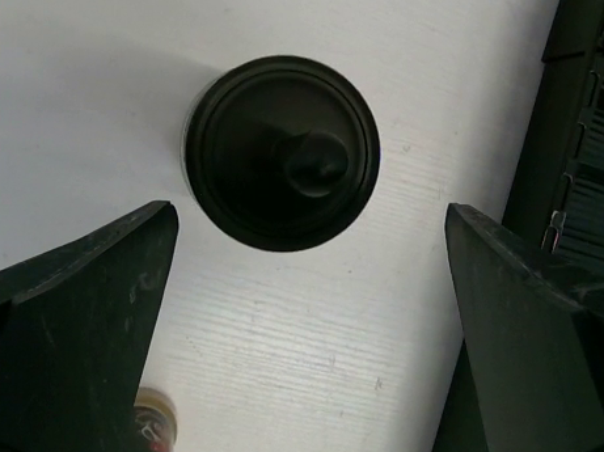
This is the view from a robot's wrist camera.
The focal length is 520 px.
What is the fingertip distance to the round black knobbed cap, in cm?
Around 2.4 centimeters, I'd say.
